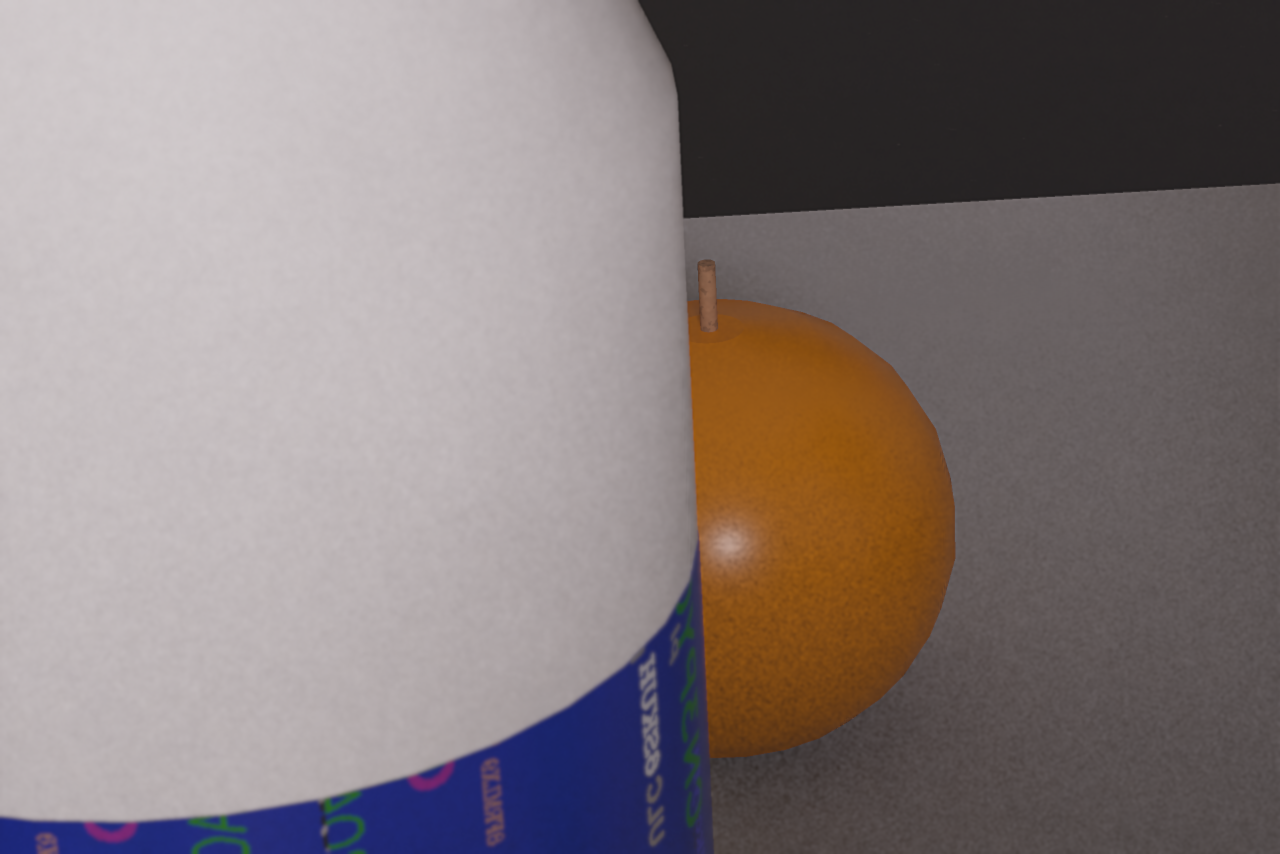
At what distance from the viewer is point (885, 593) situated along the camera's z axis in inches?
20.17

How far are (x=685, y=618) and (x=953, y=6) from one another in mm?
2631

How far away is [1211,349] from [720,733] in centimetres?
17.5

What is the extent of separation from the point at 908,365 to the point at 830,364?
14.0 cm

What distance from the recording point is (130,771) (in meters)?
0.246

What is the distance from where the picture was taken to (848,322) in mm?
674

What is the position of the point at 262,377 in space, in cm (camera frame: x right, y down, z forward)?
(-2.4, -0.3, 23.5)

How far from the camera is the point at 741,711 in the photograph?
1.682ft

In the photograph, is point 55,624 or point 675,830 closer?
point 55,624

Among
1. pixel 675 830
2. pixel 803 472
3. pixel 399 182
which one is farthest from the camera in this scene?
pixel 803 472

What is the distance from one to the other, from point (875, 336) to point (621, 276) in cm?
41.8

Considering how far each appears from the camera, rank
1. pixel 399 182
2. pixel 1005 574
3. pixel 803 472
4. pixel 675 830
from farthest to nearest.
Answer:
pixel 1005 574
pixel 803 472
pixel 675 830
pixel 399 182

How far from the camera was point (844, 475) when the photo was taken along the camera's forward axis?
0.507 m

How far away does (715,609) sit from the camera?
1.652ft

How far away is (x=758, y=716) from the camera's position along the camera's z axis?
514 millimetres

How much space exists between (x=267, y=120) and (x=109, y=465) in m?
0.024

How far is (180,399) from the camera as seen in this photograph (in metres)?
0.234

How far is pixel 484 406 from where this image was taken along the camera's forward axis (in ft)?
0.801

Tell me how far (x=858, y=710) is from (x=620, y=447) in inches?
10.76

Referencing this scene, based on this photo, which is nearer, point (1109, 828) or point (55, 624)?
point (55, 624)

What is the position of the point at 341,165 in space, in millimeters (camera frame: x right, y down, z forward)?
(-19, -17, 235)

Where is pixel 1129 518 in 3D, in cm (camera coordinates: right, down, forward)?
(8.0, 1.5, 60.0)
